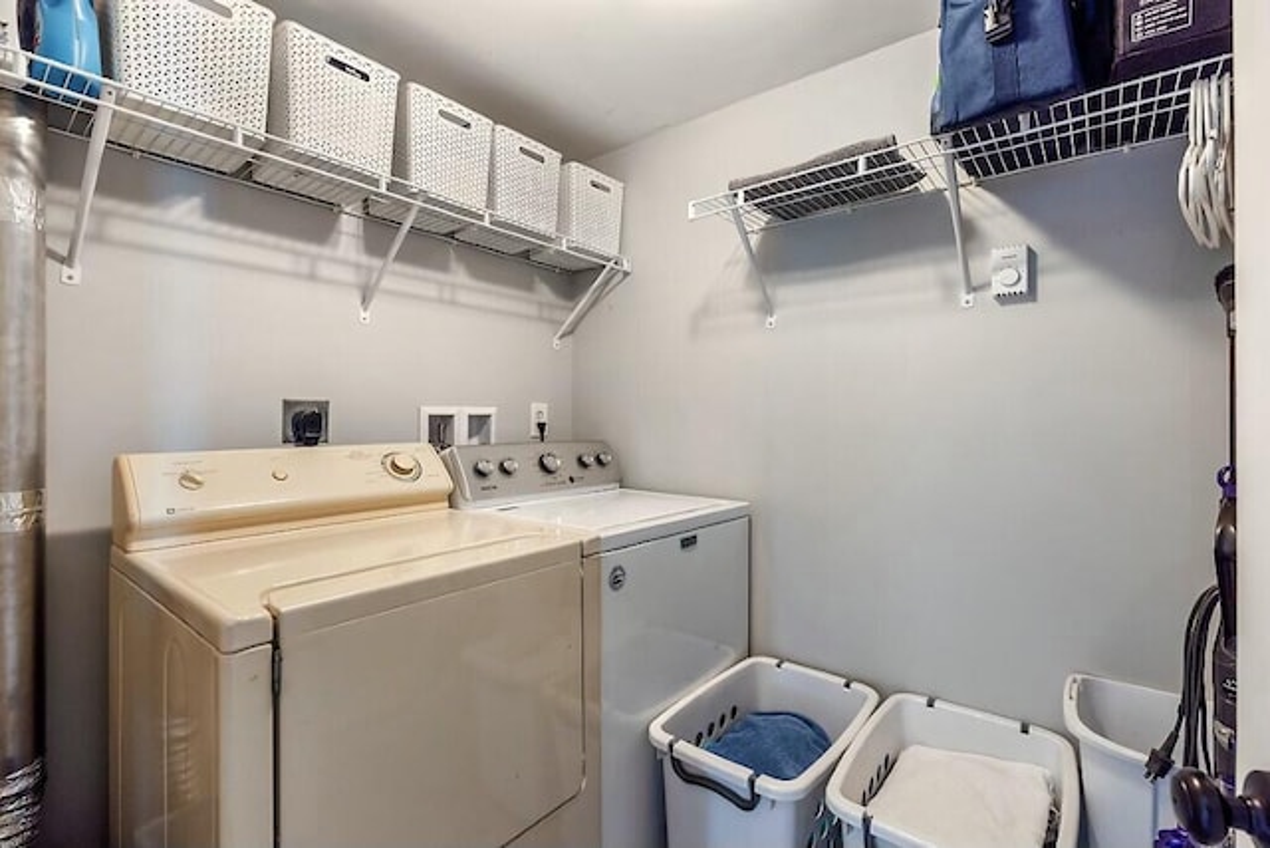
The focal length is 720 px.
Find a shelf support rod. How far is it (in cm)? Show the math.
Pixel: (88, 183)
Edges: (66, 284), (110, 88)
Size in the image = sqrt((110 - 66)^2 + (284 - 88)^2) = 201 px
Real size: about 31.5 cm
Depth = focal length * real size / size in the image = 720 * 31.5 / 201 = 112.8 cm
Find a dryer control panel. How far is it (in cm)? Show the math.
Pixel: (268, 489)
Edges: (114, 501), (447, 477)
Size in the image = sqrt((447 - 114)^2 + (501 - 477)^2) = 334 px
Real size: about 57.0 cm
Depth = focal length * real size / size in the image = 720 * 57.0 / 334 = 122.9 cm
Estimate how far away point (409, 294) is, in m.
1.68
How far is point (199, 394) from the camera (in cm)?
134.9
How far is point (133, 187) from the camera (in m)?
1.28
